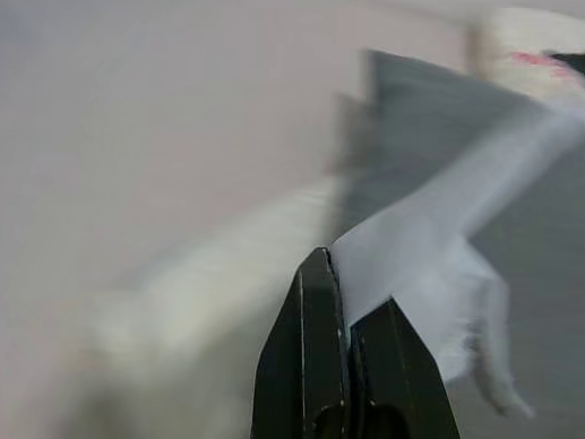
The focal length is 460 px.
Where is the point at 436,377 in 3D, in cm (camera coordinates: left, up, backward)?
(-2.3, -2.5, -7.3)

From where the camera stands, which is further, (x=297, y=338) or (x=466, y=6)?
(x=466, y=6)

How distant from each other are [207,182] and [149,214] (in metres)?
0.066

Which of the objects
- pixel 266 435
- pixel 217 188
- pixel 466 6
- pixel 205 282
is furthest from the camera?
pixel 466 6

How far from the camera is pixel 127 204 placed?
1.347ft

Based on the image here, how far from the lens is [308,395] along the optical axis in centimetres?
6.8

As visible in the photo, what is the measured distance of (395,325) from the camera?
81mm

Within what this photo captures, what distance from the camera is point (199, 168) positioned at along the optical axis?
457 millimetres

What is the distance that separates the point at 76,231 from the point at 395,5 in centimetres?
69.5

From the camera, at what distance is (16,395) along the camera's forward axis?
0.301 m

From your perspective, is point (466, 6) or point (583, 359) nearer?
point (583, 359)

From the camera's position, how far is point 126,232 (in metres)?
0.391

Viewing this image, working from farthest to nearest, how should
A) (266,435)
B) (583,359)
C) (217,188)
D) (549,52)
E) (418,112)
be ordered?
(549,52), (217,188), (418,112), (583,359), (266,435)

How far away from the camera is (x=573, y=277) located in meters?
0.259

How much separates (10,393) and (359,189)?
265 mm

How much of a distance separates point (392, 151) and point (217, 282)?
15.5 centimetres

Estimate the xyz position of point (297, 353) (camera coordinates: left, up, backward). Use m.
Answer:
(-0.001, -0.022, -0.075)

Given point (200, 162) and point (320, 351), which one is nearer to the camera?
point (320, 351)

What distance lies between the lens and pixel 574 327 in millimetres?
240

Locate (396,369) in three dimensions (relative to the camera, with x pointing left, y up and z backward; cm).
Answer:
(-1.6, -2.4, -7.3)

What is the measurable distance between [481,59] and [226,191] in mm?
510

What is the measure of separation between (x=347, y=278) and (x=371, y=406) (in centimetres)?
2.9

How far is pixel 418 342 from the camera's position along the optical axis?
0.257ft
